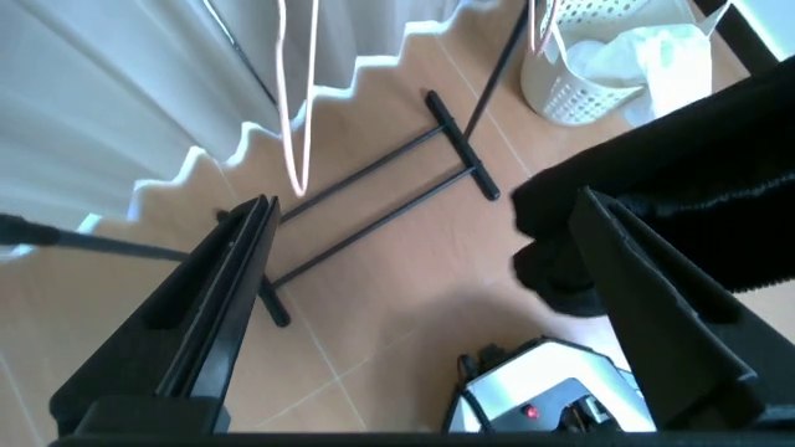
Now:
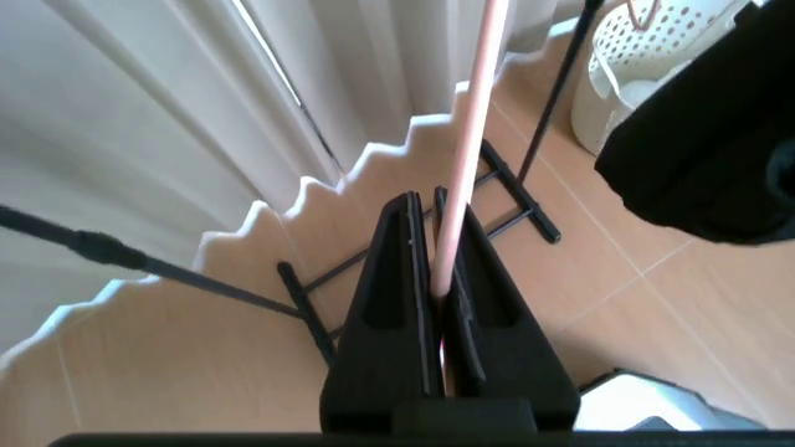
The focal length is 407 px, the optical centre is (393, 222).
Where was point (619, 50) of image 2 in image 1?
[573, 7]
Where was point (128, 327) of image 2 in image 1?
[56, 275]
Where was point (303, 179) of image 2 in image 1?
[245, 124]
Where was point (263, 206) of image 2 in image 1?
[201, 153]
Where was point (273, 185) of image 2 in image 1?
[210, 132]
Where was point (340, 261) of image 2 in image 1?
[284, 211]
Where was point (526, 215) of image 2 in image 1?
[469, 172]
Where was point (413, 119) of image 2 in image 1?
[358, 61]
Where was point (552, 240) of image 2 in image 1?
[491, 197]
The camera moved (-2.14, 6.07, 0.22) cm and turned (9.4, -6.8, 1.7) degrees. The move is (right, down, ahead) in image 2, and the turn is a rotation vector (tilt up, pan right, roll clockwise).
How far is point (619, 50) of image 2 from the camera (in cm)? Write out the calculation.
Same point in image 1: (573, 7)
Lens distortion: small
With the camera's turn undone = (573, 7) rotated by (-9.4, 6.8, -1.7) degrees = (613, 71)
Parallax in y = 71 − 50 = 21 px
Pixels from centre = 71 − 222 = -151 px
Depth = (focal length × move down − pixels from centre × move ahead) ÷ parallax = (407 × 6.07 − (-151) × 0.22) ÷ 21 = (2470.49 − (-33.22)) ÷ 21 = 2503.71 ÷ 21 = 119.2 cm
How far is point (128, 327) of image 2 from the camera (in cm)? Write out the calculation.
Same point in image 1: (56, 275)
Lens distortion: small
With the camera's turn undone = (56, 275) rotated by (-9.4, 6.8, -1.7) degrees = (123, 346)
Parallax in y = 346 − 327 = 19 px
Pixels from centre = 346 − 222 = 124 px
Depth = (focal length × move down − pixels from centre × move ahead) ÷ parallax = (407 × 6.07 − 124 × 0.22) ÷ 19 = (2470.49 − 27.28) ÷ 19 = 2443.21 ÷ 19 = 128.6 cm
